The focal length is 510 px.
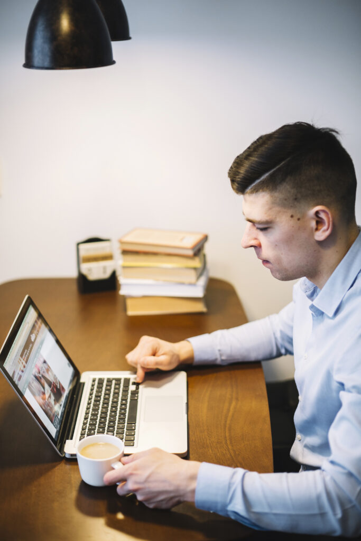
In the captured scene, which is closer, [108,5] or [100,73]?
[108,5]

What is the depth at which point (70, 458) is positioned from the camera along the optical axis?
1.00 meters

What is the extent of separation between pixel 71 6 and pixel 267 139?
18.8 inches

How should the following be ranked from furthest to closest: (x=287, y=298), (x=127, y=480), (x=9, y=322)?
(x=287, y=298) → (x=9, y=322) → (x=127, y=480)

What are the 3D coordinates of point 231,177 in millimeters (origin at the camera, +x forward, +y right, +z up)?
(1137, 113, 207)

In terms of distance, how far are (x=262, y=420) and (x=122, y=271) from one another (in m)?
0.75

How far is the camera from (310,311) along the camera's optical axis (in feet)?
4.00

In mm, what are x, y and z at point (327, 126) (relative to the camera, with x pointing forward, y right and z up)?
(1810, 521, 512)

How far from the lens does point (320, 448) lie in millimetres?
1076

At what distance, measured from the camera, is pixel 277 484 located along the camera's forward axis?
0.86 m

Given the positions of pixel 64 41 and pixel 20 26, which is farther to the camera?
pixel 20 26

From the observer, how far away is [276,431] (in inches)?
67.4

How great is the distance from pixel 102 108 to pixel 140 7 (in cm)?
35

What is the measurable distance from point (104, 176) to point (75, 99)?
29cm

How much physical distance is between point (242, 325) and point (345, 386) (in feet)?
1.87

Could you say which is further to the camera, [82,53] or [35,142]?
[35,142]

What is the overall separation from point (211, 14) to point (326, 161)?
96 cm

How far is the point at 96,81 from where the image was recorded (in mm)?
1788

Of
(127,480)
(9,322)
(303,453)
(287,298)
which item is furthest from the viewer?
(287,298)

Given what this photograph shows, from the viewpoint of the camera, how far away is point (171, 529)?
2.75ft

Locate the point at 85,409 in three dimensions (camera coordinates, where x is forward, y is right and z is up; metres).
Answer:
(1.15, -0.21, -0.31)

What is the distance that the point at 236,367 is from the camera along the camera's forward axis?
4.44 ft

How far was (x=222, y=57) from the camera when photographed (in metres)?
1.75
